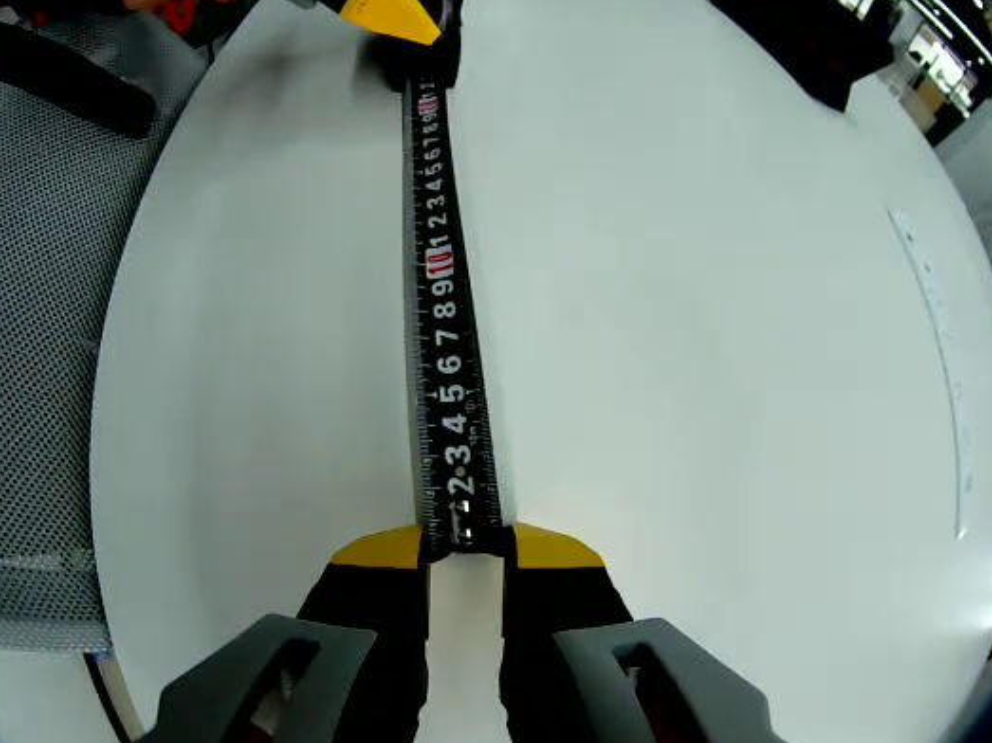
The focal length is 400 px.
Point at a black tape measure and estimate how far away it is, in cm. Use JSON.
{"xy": [459, 503], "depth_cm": 11.0}
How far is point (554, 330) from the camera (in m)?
0.15
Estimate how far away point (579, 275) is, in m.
0.16
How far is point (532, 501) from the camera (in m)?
0.13
